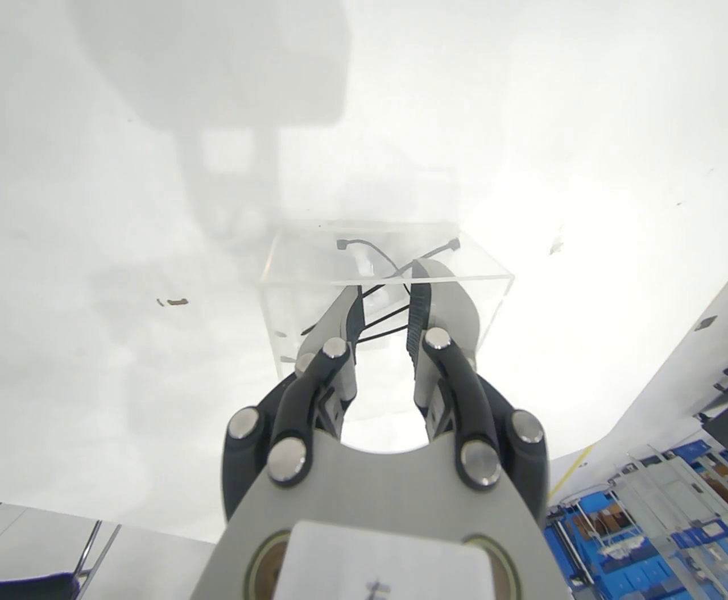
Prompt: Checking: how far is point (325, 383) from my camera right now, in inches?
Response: Close to 3.0 in.

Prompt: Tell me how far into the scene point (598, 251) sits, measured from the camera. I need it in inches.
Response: Somewhere near 6.5 in.

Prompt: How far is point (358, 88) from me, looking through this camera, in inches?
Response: 3.5 in.

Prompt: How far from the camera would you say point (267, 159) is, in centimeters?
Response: Roughly 9.5 cm from the viewpoint.

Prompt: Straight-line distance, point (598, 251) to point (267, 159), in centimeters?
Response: Just about 19.8 cm.

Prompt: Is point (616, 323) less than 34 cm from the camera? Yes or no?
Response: Yes.

